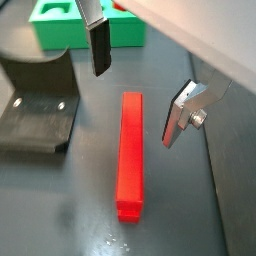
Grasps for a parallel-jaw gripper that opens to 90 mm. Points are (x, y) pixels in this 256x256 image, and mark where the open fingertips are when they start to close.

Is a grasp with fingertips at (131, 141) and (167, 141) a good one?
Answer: No

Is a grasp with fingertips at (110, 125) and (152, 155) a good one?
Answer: Yes

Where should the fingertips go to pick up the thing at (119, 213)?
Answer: [[112, 155], [150, 157]]

